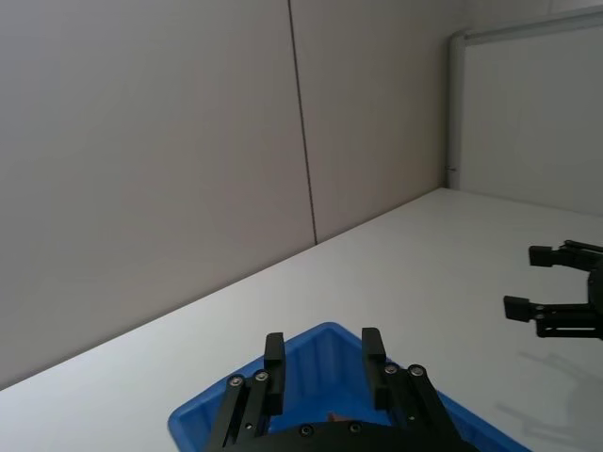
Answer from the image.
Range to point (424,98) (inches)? 32.6
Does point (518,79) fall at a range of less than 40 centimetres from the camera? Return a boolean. False
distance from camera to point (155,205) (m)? 0.503
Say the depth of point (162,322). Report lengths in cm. 52.9
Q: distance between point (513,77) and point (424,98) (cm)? 17.5
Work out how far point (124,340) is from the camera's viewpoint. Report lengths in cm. 49.9
